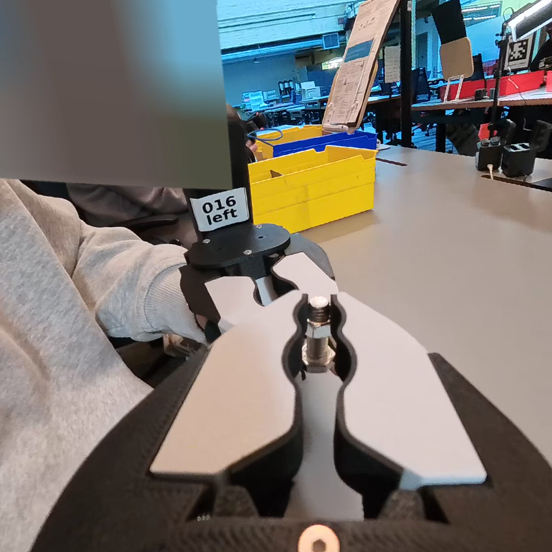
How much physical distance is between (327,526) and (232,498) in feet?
0.058

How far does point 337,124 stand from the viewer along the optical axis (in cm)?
137.2

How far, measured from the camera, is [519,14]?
1.811 metres

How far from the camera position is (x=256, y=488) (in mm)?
67

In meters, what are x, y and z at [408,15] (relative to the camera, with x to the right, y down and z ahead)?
(0.579, -1.092, 1.502)

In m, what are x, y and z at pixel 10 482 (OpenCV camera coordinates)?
(-0.144, 0.115, 0.198)

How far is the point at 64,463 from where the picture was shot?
23.1 cm

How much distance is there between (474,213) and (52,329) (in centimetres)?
58.6

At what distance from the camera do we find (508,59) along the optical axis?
3.333 metres

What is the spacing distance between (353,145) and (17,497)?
3.228ft

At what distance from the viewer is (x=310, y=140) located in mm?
1055

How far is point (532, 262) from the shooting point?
36.5cm

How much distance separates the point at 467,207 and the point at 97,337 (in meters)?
0.577

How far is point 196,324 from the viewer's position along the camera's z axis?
1.052 ft

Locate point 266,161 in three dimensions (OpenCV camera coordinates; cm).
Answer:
(-1.0, -23.4, 75.0)

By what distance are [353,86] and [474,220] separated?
996 millimetres

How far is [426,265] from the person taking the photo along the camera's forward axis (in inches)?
16.38

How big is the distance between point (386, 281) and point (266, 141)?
3.642ft
